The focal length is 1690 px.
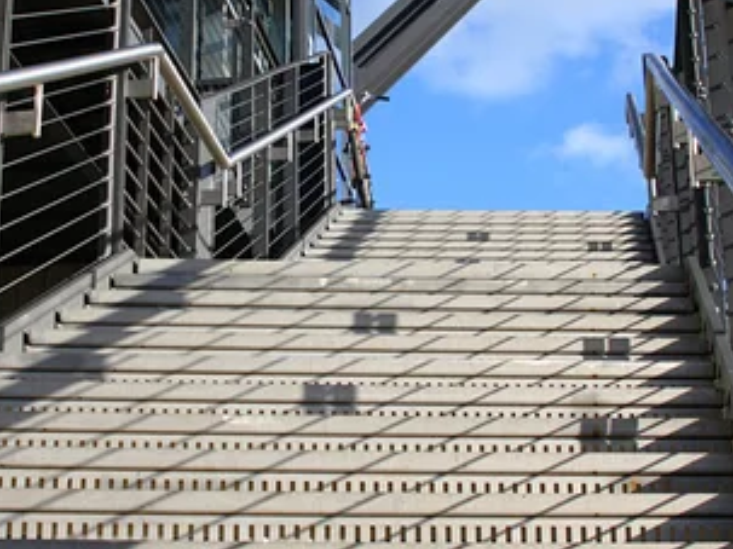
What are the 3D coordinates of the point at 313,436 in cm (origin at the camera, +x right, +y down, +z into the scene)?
(-14, 41, 428)

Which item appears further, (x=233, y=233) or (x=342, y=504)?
(x=233, y=233)

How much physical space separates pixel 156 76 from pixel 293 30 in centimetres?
758

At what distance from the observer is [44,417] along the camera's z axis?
4.25 meters

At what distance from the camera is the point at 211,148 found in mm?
6287

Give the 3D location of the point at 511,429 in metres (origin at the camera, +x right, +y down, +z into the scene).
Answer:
(0.37, 0.39, 4.30)

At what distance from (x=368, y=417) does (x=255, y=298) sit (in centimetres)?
110

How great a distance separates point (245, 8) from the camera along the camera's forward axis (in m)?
10.9

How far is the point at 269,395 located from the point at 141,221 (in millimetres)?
1969

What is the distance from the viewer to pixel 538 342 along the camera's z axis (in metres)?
4.99

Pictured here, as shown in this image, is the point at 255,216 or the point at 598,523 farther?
the point at 255,216

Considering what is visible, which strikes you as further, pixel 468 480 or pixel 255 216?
pixel 255 216

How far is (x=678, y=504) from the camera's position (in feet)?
12.6

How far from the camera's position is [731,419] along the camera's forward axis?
4352mm

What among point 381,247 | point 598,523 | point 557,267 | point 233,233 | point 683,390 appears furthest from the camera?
point 233,233

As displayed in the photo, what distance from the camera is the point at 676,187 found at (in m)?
6.50

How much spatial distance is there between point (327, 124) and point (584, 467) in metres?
6.43

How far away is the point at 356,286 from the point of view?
18.0 ft

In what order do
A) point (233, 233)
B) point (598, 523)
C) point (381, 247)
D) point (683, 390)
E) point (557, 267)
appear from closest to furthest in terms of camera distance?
point (598, 523)
point (683, 390)
point (557, 267)
point (381, 247)
point (233, 233)

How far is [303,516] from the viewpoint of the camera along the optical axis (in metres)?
3.77

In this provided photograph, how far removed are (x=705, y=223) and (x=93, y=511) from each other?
2.64 meters

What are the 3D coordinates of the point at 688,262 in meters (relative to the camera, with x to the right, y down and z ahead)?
(1.05, -0.04, 5.56)

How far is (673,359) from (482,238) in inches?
135
